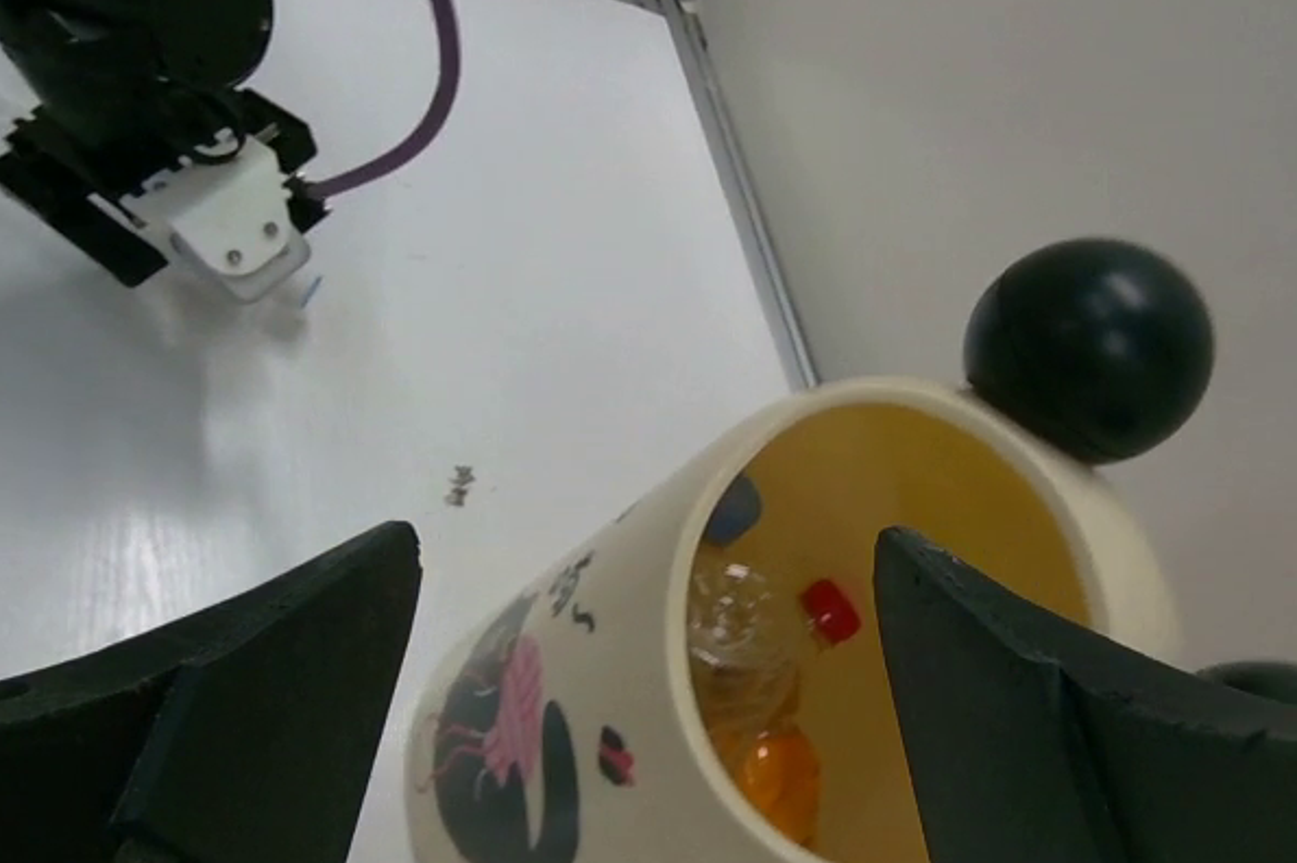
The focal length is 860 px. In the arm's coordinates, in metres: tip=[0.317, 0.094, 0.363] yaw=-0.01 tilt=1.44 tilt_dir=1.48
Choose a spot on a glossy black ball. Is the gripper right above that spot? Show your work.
Glossy black ball: at (1088, 343)
Spot straight below the gripper: (257, 795)
Error right in the picture ~ 0.134 m
Error up in the picture ~ 0.089 m
Picture right, in the arm's axes = (cos(yaw), sin(yaw)) = (cos(-0.01), sin(-0.01)) = (1.000, -0.010)
Picture up, in the arm's axes = (-sin(yaw), cos(yaw)) = (0.010, 1.000)
Move = error right * picture right + error up * picture up = 0.134 * (1.000, -0.010) + 0.089 * (0.010, 1.000) = (0.135, 0.088) m
Goal = tip + move = (0.317, 0.094) + (0.135, 0.088) = (0.452, 0.182) m
Distance to move = sqrt(0.135**2 + 0.088**2) = 0.161 m
Lined up (within 0.02 m)? 0.161 >= 0.02, so no
